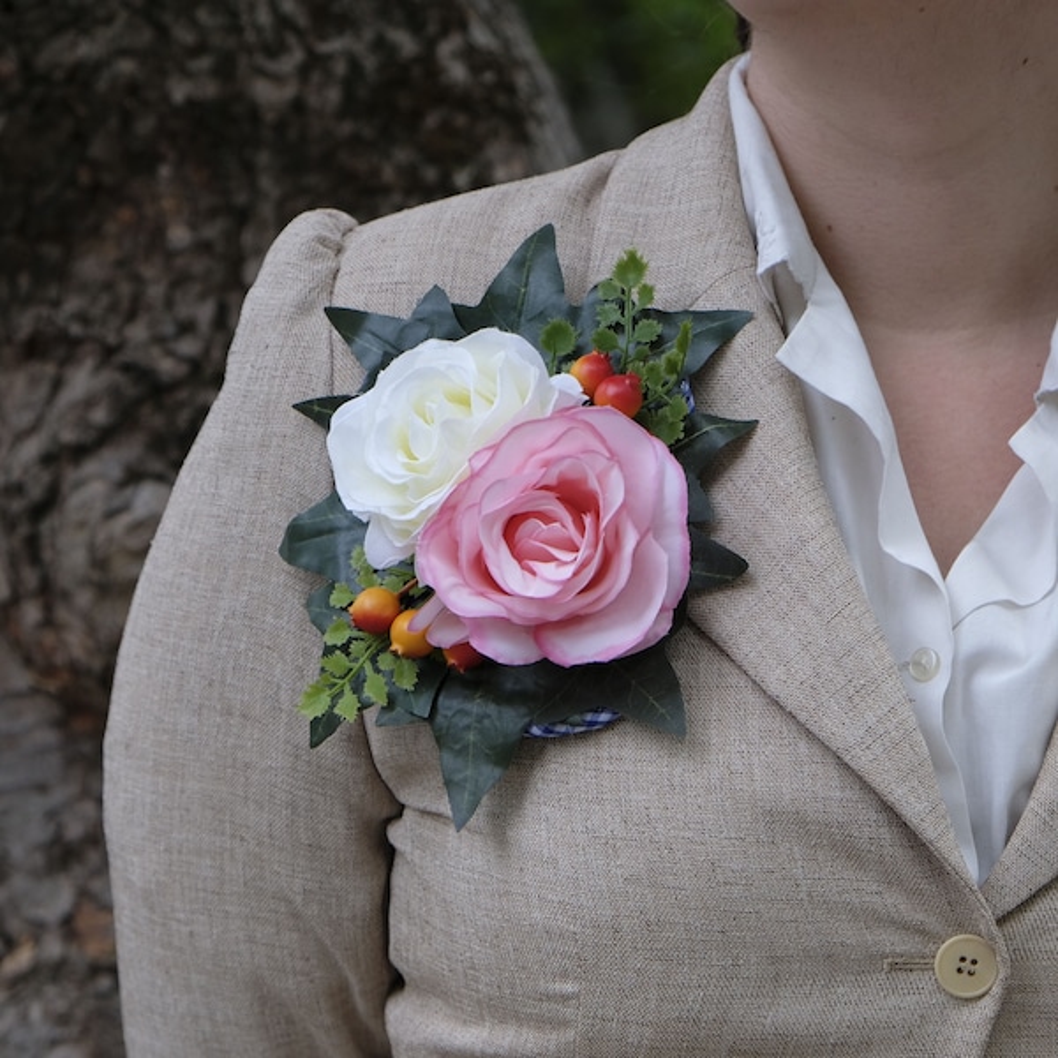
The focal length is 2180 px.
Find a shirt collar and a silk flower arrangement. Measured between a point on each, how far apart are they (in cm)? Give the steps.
Shirt collar: pixel (773, 207), depth ≈ 78.3 cm
Silk flower arrangement: pixel (514, 512), depth ≈ 69.2 cm
Difference across the image ≈ 14.4 cm
Depth difference = 78.3 − 69.2 = 9.1 cm
Straight-line distance = √(difference across the image² + depth difference²) = √(14.4² + 9.1²) = 17.0 cm
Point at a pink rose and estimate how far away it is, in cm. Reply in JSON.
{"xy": [561, 542], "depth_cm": 69.6}
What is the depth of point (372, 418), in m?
0.718
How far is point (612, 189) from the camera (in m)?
0.795
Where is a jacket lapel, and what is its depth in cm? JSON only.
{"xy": [767, 475], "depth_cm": 73.0}
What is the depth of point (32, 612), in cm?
98.5
